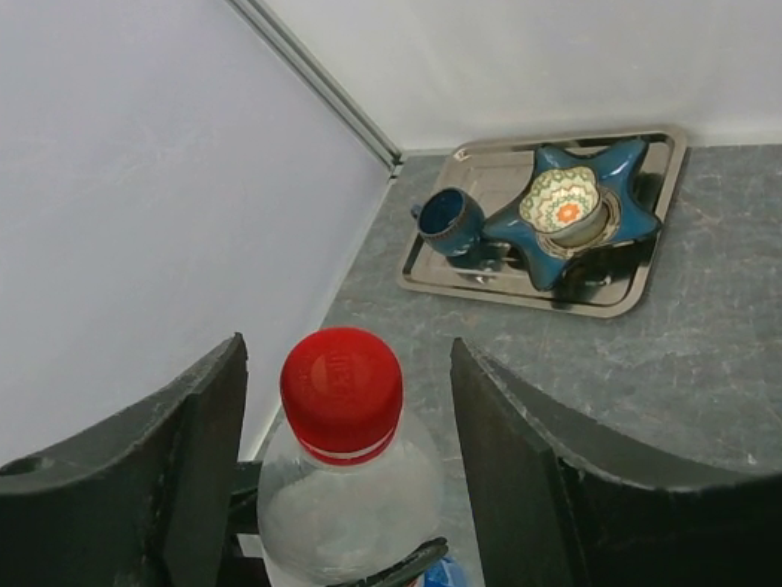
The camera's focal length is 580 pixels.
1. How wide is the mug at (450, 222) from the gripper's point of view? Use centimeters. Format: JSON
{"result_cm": 8.6}
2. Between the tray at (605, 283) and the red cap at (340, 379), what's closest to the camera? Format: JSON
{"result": "red cap"}
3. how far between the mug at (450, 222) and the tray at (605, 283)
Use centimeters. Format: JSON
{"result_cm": 22.8}
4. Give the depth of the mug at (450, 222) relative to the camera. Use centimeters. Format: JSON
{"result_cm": 80.1}
